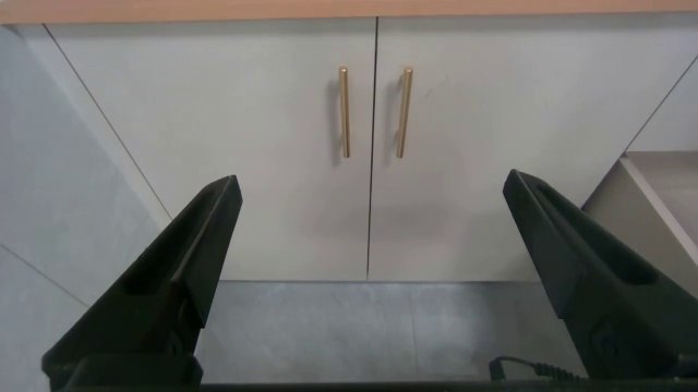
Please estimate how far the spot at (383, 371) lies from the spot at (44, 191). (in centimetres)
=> 74.1
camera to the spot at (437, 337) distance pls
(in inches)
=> 35.1
